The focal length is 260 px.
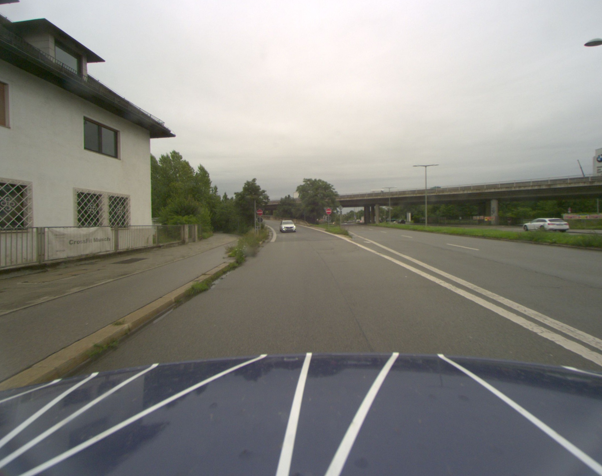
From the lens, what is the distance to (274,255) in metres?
12.8

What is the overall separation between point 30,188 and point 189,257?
5.52 meters

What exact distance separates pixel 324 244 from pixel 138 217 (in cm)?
1069

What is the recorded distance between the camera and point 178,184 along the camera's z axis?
166ft

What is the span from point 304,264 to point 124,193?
965cm

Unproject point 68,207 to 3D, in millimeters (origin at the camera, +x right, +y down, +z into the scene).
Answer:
(-8897, -1197, 10124)

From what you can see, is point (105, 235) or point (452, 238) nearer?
point (105, 235)

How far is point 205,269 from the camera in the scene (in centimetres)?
874

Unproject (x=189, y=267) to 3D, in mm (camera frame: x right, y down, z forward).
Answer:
(-3787, 983, 8995)

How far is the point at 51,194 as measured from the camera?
31.3 ft

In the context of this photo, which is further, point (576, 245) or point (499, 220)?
point (499, 220)

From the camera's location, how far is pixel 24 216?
8748 millimetres

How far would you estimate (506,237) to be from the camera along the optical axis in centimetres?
1521

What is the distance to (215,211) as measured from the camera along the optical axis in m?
56.8

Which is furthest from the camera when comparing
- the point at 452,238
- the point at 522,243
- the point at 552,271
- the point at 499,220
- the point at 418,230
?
the point at 499,220

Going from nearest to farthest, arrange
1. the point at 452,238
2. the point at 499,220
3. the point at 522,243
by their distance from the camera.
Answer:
the point at 522,243, the point at 452,238, the point at 499,220

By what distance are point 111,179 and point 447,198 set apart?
230 ft

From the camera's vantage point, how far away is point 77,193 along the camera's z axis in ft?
34.2

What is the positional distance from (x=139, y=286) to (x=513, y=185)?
5936 centimetres

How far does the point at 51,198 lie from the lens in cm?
956

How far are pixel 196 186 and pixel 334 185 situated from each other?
27.7 meters

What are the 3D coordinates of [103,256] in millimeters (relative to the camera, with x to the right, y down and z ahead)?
(-7070, 635, 9506)

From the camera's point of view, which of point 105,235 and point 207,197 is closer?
point 105,235
